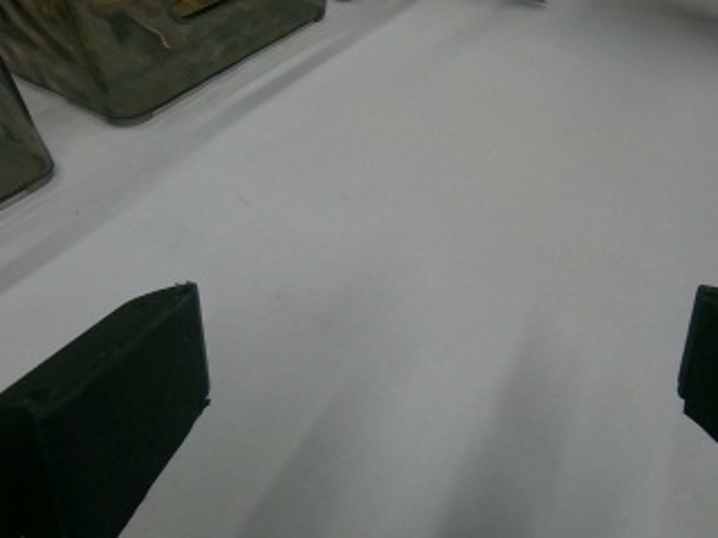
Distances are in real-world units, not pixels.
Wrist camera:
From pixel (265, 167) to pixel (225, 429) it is 109 mm.
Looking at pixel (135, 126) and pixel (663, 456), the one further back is pixel (135, 126).
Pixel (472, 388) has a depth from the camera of 144 mm.
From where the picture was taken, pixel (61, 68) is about 202 mm away.
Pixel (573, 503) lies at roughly 124 mm from the camera.
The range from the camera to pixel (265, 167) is 201 mm.
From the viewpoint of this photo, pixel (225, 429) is 132 mm away.
